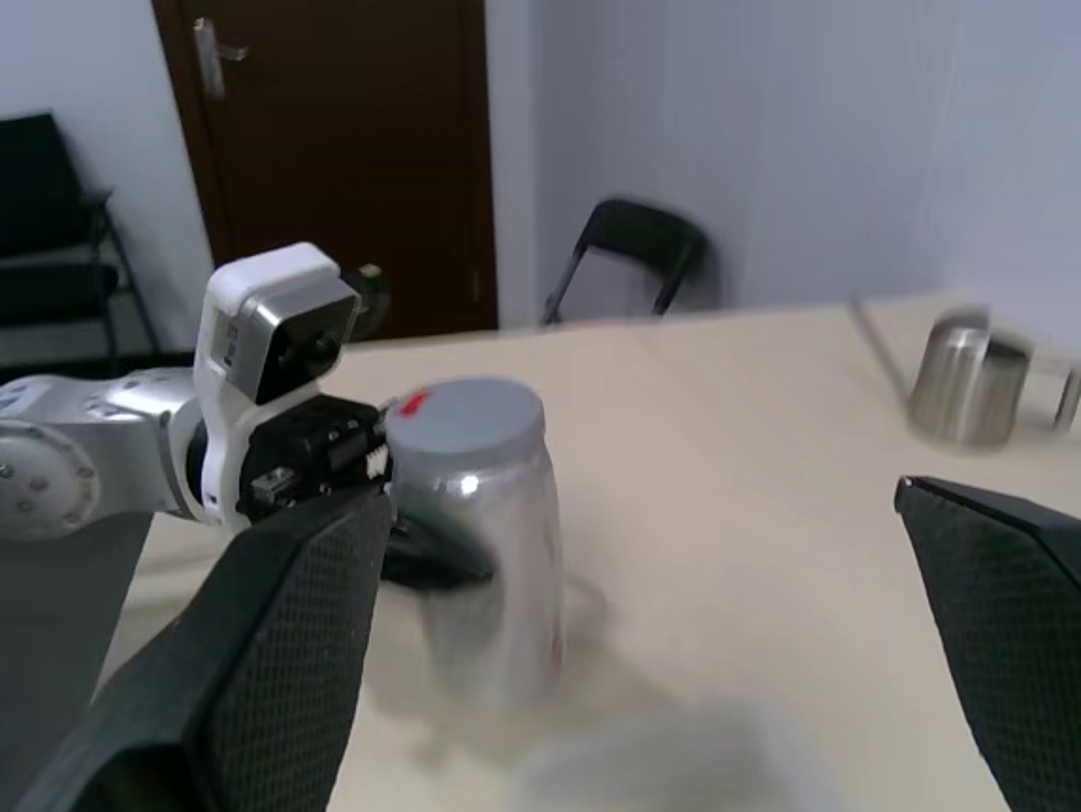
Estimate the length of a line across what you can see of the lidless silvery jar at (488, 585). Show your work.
Real size ≈ 14.3 cm
Endpoints: (455, 381), (508, 705)
Apparent size = √((508 - 455)² + (705 - 381)²) = 328 px
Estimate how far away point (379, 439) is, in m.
0.304
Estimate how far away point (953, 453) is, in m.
0.567
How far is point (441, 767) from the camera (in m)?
0.304
